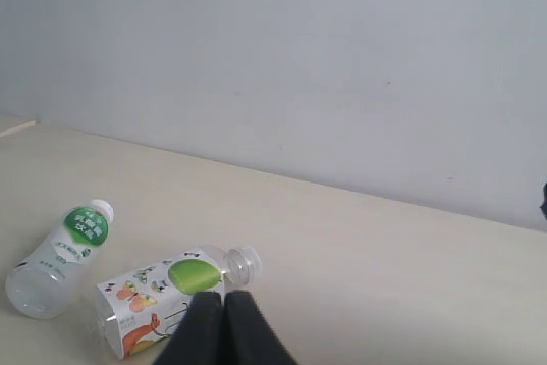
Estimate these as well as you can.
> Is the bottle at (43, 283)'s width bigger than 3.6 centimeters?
Yes.
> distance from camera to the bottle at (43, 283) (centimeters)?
49.8 centimeters.
